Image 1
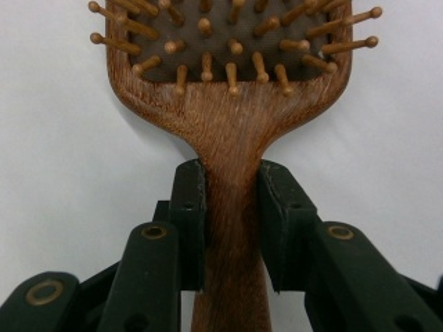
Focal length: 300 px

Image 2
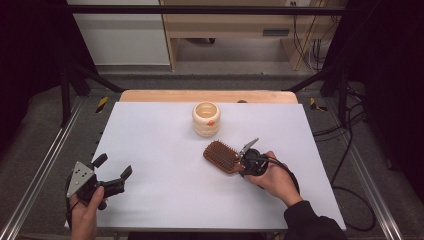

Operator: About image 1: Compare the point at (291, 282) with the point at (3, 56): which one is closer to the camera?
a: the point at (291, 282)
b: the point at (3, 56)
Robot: a
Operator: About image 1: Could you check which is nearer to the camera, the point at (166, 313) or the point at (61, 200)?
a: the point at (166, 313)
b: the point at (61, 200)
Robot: a
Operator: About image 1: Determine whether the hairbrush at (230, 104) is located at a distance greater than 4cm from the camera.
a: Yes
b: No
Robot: a
